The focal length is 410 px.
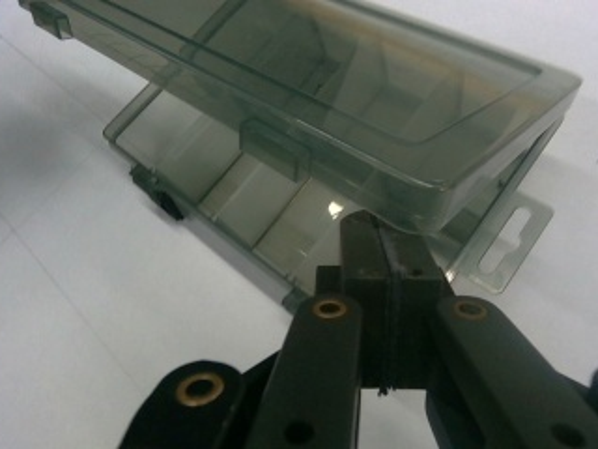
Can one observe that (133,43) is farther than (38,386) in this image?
No

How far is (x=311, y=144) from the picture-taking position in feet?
0.349

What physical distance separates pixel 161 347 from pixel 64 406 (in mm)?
59

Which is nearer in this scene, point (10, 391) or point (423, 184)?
point (423, 184)

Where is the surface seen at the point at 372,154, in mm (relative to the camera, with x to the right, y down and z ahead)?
(17, -16, 93)

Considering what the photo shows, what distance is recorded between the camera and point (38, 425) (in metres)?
0.224

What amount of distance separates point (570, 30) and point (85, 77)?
0.340 meters

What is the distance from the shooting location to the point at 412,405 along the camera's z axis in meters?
0.171

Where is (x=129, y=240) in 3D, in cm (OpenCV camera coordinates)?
(-10.0, 1.0, 25.4)

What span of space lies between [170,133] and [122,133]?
0.105 feet

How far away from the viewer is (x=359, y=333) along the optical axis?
0.065m

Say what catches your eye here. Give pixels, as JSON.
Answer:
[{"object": "lifted lid", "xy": [335, 85]}]

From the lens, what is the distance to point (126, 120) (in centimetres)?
23.8

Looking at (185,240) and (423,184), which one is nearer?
(423,184)

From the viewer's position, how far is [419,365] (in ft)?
0.255

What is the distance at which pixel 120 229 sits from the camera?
0.259m

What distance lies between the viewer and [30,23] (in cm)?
38.3

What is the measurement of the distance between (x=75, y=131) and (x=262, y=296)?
7.87 inches
